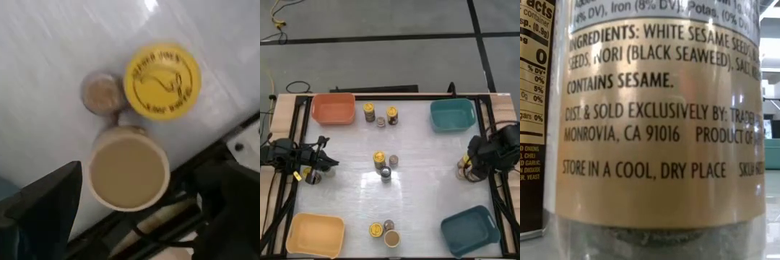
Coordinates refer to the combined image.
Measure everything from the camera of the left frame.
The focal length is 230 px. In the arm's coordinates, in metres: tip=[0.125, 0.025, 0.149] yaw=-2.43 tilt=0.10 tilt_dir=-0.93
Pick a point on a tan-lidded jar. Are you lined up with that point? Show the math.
Tan-lidded jar: at (128, 169)
Where the gripper would land: (147, 138)
Error right in the picture ≈ -0.013 m
Error up in the picture ≈ -0.023 m
Picture right, in the arm's axes = (cos(yaw), sin(yaw)) = (cos(-2.43), sin(-2.43)) = (-0.757, -0.653)
Picture up, in the arm's axes = (-sin(yaw), cos(yaw)) = (0.653, -0.757)
Move = error right × picture right + error up × picture up = -0.013 × (-0.757, -0.653) + (-0.023) × (0.653, -0.757) = (-0.005, 0.026) m
Target = tip + move = (0.125, 0.025) + (-0.005, 0.026) = (0.120, 0.051) m
Distance to move = √((-0.005)² + 0.026²) = 0.026 m
Lined up (within 0.02 m)? 0.026 ≥ 0.02, so no
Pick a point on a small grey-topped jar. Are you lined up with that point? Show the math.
Small grey-topped jar: at (102, 92)
Where the gripper would land: (147, 138)
Error right in the picture ≈ -0.035 m
Error up in the picture ≈ 0.026 m
Picture right, in the arm's axes = (cos(yaw), sin(yaw)) = (cos(-2.43), sin(-2.43)) = (-0.757, -0.653)
Picture up, in the arm's axes = (-sin(yaw), cos(yaw)) = (0.653, -0.757)
Move = error right × picture right + error up × picture up = -0.035 × (-0.757, -0.653) + 0.026 × (0.653, -0.757) = (0.043, 0.003) m
Target = tip + move = (0.125, 0.025) + (0.043, 0.003) = (0.168, 0.028) m
Distance to move = √(0.043² + 0.003²) = 0.043 m
Lined up (within 0.02 m)? 0.043 ≥ 0.02, so no
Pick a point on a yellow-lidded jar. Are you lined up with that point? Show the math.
Yellow-lidded jar: at (162, 80)
Where the gripper would land: (147, 138)
Error right in the picture ≈ 0.008 m
Error up in the picture ≈ 0.039 m
Picture right, in the arm's axes = (cos(yaw), sin(yaw)) = (cos(-2.43), sin(-2.43)) = (-0.757, -0.653)
Picture up, in the arm's axes = (-sin(yaw), cos(yaw)) = (0.653, -0.757)
Move = error right × picture right + error up × picture up = 0.008 × (-0.757, -0.653) + 0.039 × (0.653, -0.757) = (0.019, -0.035) m
Target = tip + move = (0.125, 0.025) + (0.019, -0.035) = (0.144, -0.010) m
Distance to move = √(0.019² + (-0.035)²) = 0.040 m
Lined up (within 0.02 m)? 0.040 ≥ 0.02, so no
